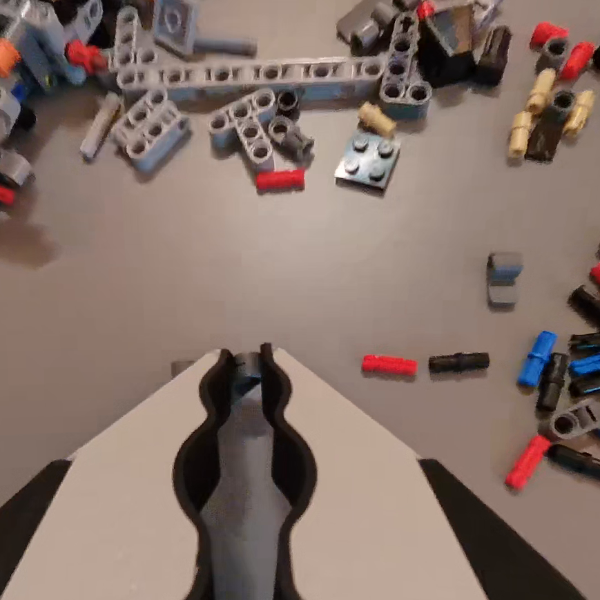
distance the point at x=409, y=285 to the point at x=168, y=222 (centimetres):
8.0
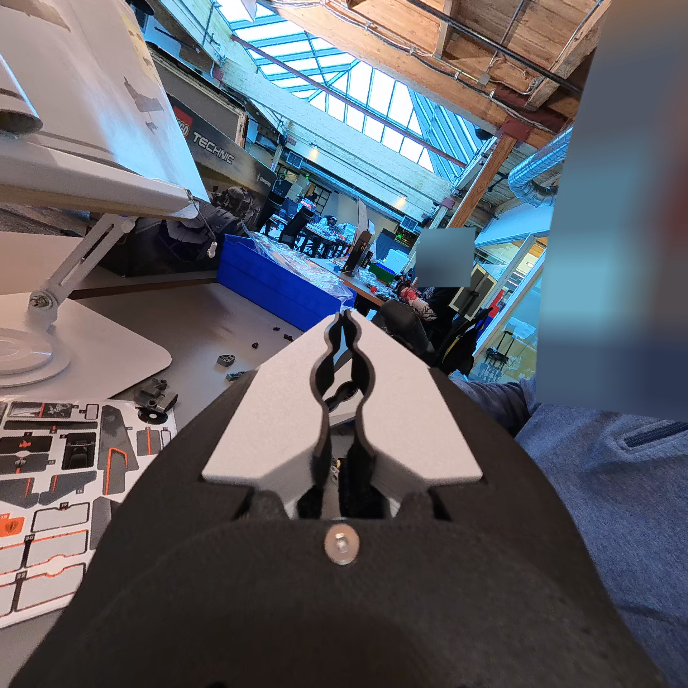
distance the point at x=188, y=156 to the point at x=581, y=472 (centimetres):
55.8
